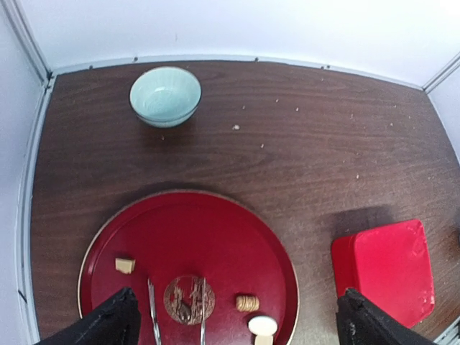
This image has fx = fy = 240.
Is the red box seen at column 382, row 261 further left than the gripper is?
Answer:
no
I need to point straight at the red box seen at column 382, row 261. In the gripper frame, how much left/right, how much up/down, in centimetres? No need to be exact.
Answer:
Move 22 centimetres to the right and 16 centimetres down.
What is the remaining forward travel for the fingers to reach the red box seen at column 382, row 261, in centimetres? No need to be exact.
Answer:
About 17 centimetres along the axis.
